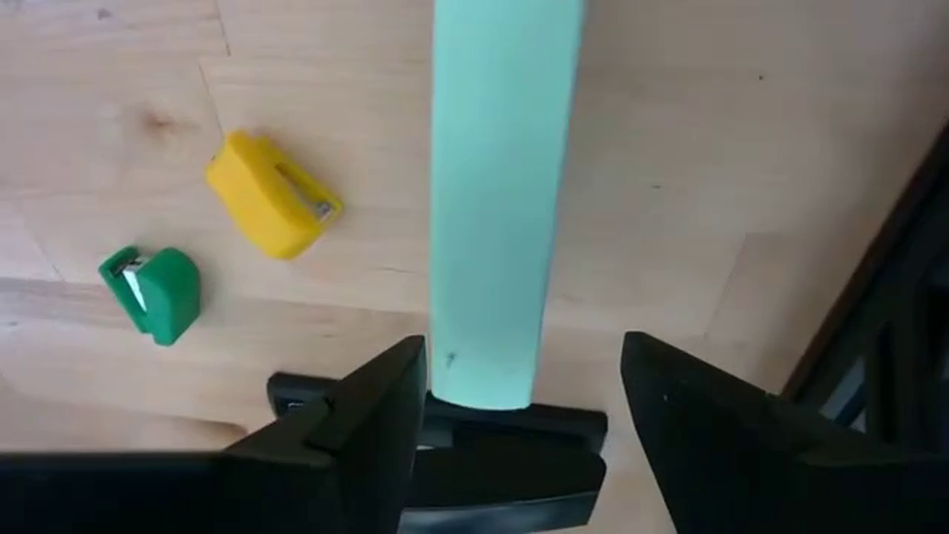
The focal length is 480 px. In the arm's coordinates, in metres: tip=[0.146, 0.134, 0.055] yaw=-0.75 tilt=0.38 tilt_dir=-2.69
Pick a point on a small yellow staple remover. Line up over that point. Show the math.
Small yellow staple remover: pixel (282, 206)
Spot straight below the gripper: (525, 325)
Error right in the picture ~ -0.074 m
Error up in the picture ~ 0.006 m
Picture right, in the arm's axes = (cos(yaw), sin(yaw)) = (cos(-0.75), sin(-0.75)) = (0.732, -0.682)
Picture up, in the arm's axes = (-sin(yaw), cos(yaw)) = (0.682, 0.732)
Move = error right * picture right + error up * picture up = -0.074 * (0.732, -0.682) + 0.006 * (0.682, 0.732) = (-0.050, 0.055) m
New position = tip + move = (0.146, 0.134) + (-0.050, 0.055) = (0.096, 0.189) m
Length of the move = sqrt((-0.050)**2 + 0.055**2) = 0.074 m
Lined up already (within 0.02 m)? 0.074 >= 0.02, so no
